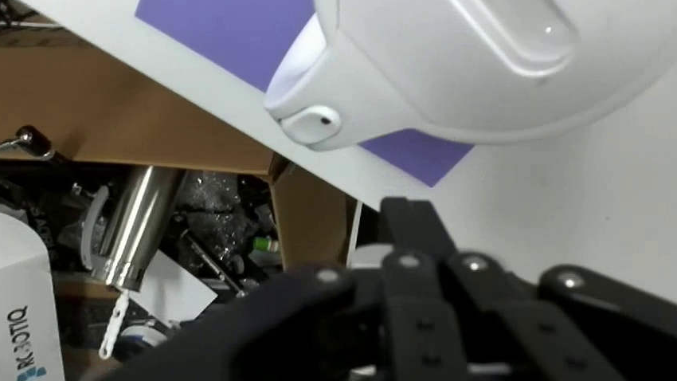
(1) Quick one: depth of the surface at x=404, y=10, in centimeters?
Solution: 18.8
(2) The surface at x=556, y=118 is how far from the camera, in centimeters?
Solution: 20.9
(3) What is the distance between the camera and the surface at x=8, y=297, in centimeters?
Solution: 90.7
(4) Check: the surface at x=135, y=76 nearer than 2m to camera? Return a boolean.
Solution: True
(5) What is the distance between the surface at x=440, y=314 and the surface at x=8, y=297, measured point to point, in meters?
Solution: 0.982
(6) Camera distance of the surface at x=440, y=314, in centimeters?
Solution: 10.3
